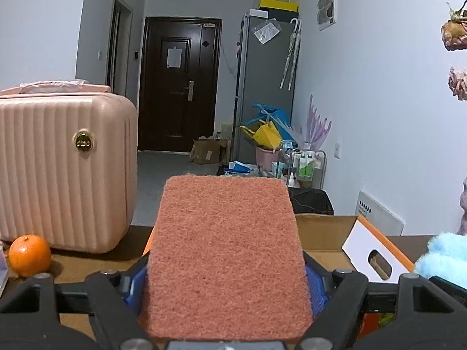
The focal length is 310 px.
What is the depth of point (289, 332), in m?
0.101
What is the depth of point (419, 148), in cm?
100.8
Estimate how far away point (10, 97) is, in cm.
37.1
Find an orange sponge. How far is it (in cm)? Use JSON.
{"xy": [225, 256], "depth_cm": 12.7}
